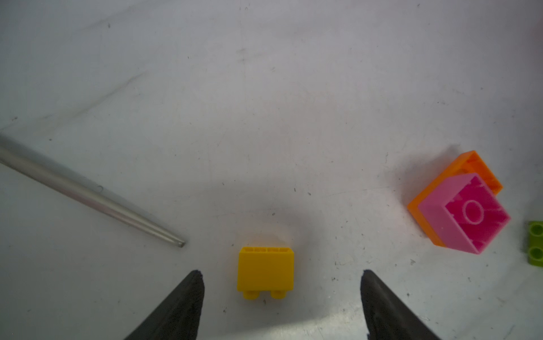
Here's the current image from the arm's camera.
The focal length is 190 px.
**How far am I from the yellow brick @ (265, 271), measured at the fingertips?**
1.2cm.

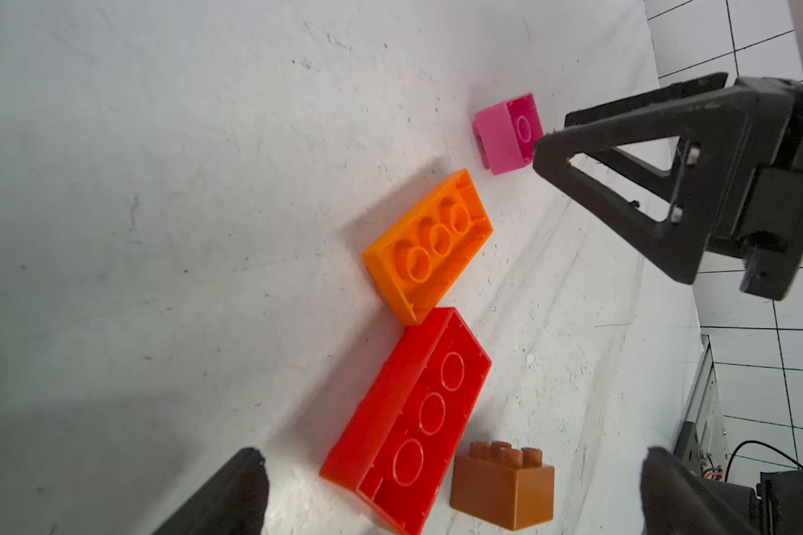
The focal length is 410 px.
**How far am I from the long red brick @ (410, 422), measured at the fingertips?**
4.3cm.

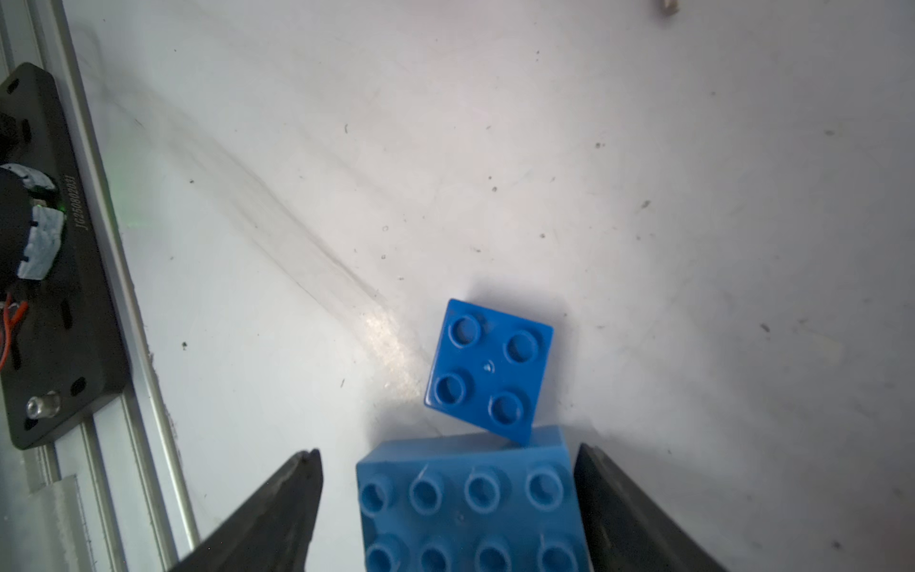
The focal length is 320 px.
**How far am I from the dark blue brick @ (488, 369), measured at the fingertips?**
3.2cm.

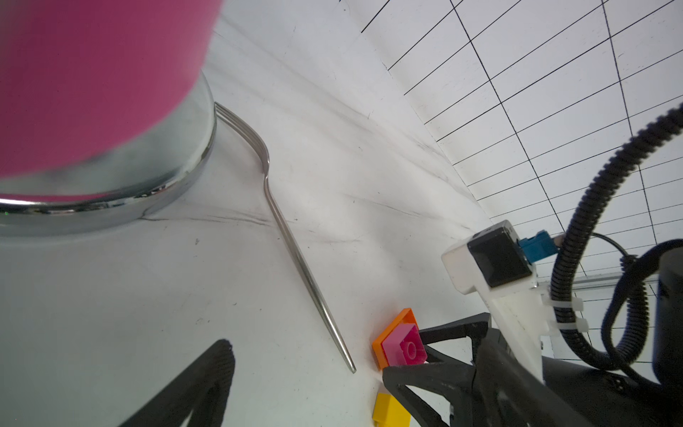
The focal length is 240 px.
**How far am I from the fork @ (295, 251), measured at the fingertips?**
11.1cm.

